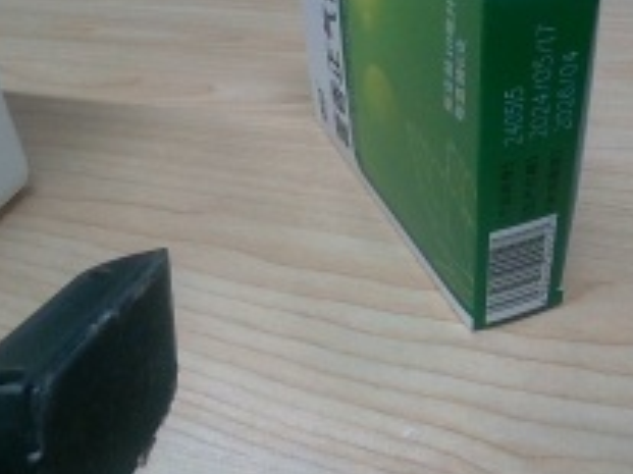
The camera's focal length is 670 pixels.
**Question:** Report the depth value at the spot at pixel 435,197. Answer in a sentence.
**Answer:** I'd estimate 171 mm.

**Question:** Give me the depth of the small green-and-white cardboard box at 447,90. Answer in a sentence.
**Answer:** It's about 147 mm away.

**Question:** How far is the spot at pixel 365,233 from me, looking through this camera? Answer in a sentence.
**Answer:** The depth is 212 mm.

**Question:** Depth of the spot at pixel 13,68 from the viewer? Tell me briefly.
**Answer:** Approximately 357 mm.

**Question:** i need the depth for the spot at pixel 81,81
Tell me briefly.
**Answer:** About 334 mm from the camera.

**Question:** What's the camera's distance to the spot at pixel 282,16? Tell me briefly.
**Answer:** Somewhere near 391 mm.

**Question:** Would you say the spot at pixel 451,325 or the spot at pixel 81,50 is farther from the camera? Answer in a sentence.
**Answer:** It's the spot at pixel 81,50.

**Question:** Roughly how far is the small green-and-white cardboard box at 447,90 from the spot at pixel 435,197 in the actual scene? Tell me briefly.
**Answer:** About 33 mm apart.

